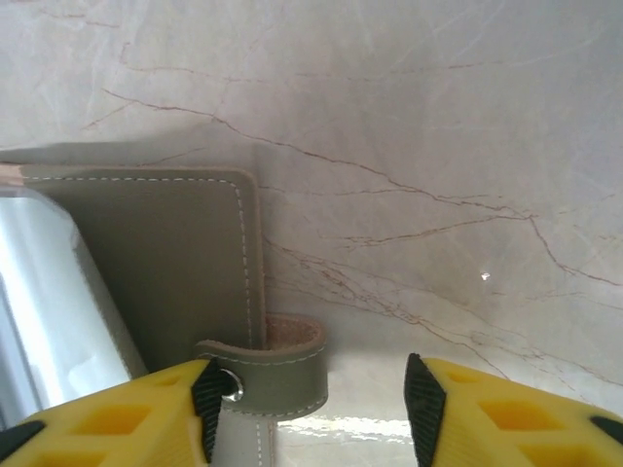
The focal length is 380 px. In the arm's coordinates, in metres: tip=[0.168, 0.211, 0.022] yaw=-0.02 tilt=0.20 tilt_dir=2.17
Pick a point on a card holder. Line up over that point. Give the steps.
Card holder: pixel (165, 243)
Where the gripper would land: (313, 379)
Error right in the picture ~ -0.037 m
Error up in the picture ~ 0.031 m
Picture right, in the arm's axes = (cos(yaw), sin(yaw)) = (cos(-0.02), sin(-0.02)) = (1.000, -0.020)
Picture up, in the arm's axes = (-sin(yaw), cos(yaw)) = (0.020, 1.000)
Move = error right * picture right + error up * picture up = -0.037 * (1.000, -0.020) + 0.031 * (0.020, 1.000) = (-0.036, 0.032) m
Target = tip + move = (0.168, 0.211) + (-0.036, 0.032) = (0.132, 0.243) m
Length of the move = sqrt((-0.036)**2 + 0.032**2) = 0.048 m
Lined up before moving (within 0.02 m)? 0.048 >= 0.02, so no
